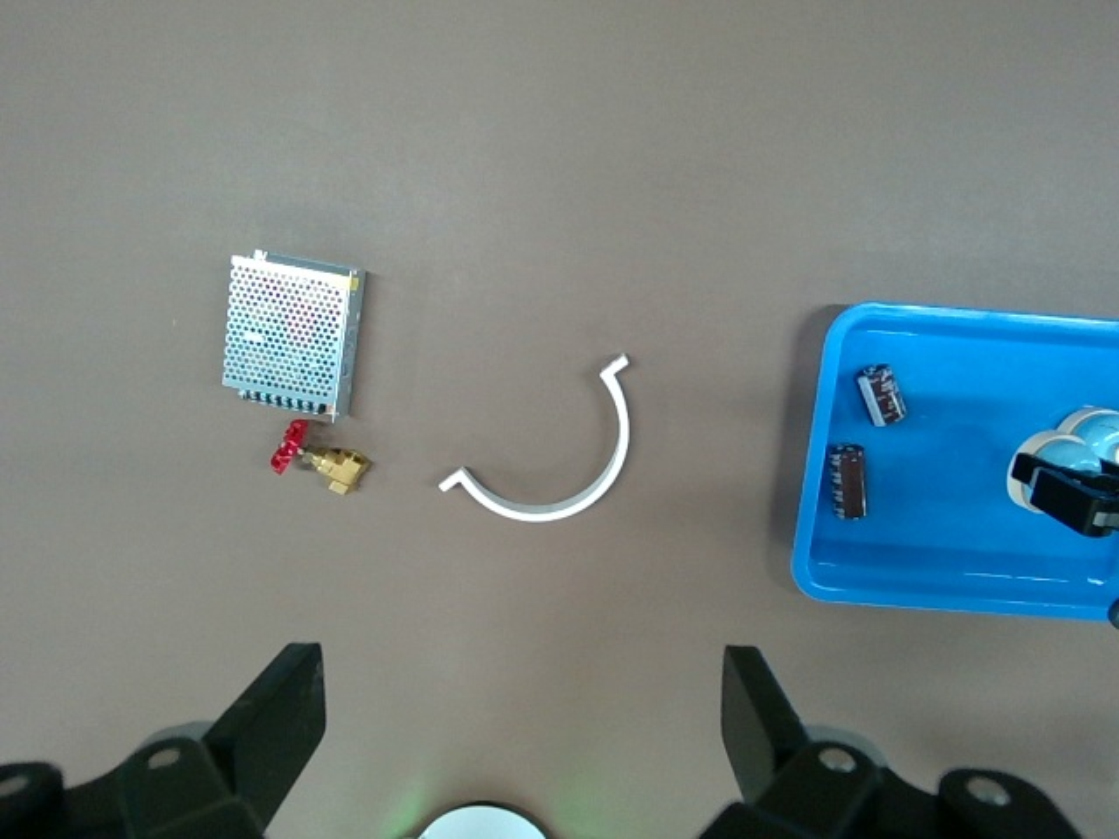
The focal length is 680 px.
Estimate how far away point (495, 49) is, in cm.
54.4
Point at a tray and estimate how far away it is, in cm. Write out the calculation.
Location: (941, 540)
Opposite edges: (953, 609), (973, 310)
Span in the image = sqrt((973 - 953)**2 + (609 - 310)**2) = 300 px
True span ~ 26.3 cm
Depth = focal length * true span / span in the image = 680 * 26.3 / 300 = 59.6 cm
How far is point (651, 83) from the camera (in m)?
0.545
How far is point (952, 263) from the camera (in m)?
0.567
